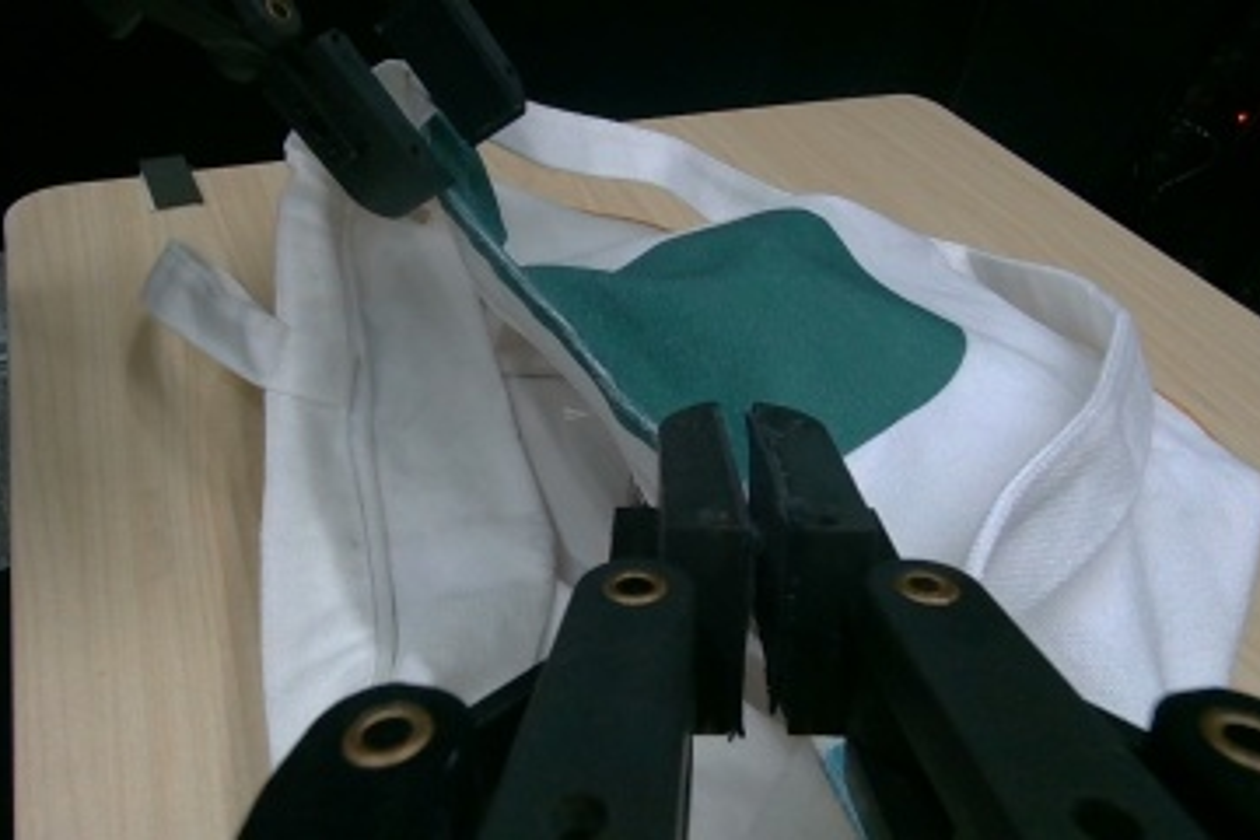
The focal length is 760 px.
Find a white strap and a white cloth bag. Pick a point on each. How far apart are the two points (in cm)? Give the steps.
White strap: at (197, 299), depth ≈ 26.8 cm
White cloth bag: at (442, 362), depth ≈ 28.4 cm
Offset across the image ≈ 8.5 cm
Depth offset = 28.4 - 26.8 = 1.6 cm
Distance = √(offset across the image² + depth offset²) = √(8.5² + 1.6²) = 8.6 cm
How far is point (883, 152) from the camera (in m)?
0.529
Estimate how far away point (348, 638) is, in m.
0.205
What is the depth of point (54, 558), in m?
0.230
